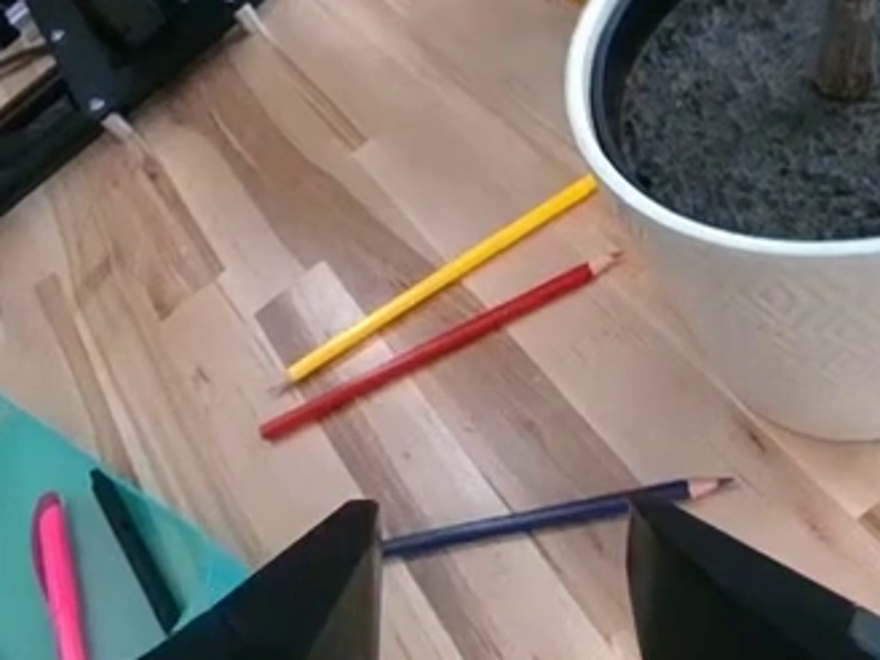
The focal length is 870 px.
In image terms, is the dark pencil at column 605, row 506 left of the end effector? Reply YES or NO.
NO
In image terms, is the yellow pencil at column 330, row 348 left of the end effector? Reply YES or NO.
YES
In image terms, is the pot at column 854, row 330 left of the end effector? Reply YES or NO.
NO
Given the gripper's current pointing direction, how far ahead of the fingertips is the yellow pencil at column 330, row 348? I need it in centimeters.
Something like 27.9 centimeters.
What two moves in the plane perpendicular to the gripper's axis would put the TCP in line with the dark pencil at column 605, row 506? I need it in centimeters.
The in-plane displacement from the gripper axis to the dark pencil at column 605, row 506 amounts to 5.1 centimeters right and 9.4 centimeters down.
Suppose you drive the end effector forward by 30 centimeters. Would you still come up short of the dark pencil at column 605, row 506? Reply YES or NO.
NO
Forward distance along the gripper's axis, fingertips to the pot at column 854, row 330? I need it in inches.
Roughly 3.8 inches ahead of the tips.
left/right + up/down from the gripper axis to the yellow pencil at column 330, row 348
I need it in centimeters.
The gripper should go 5.8 centimeters left and 6.7 centimeters down.
